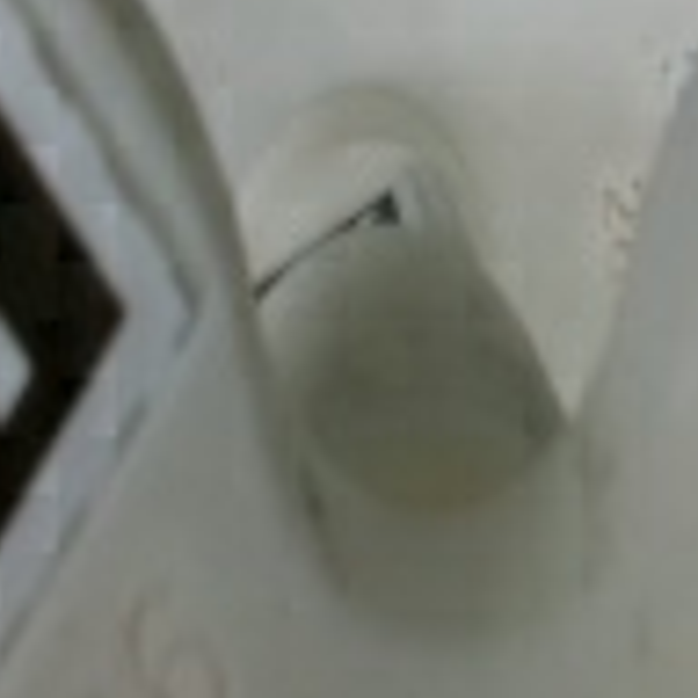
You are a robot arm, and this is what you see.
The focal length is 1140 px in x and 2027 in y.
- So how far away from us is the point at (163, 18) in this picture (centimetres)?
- 16.9 centimeters.
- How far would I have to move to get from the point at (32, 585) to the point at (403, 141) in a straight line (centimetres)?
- ~11.2 centimeters
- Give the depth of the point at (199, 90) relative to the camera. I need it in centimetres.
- The camera is 17.1 centimeters from the point at (199, 90).
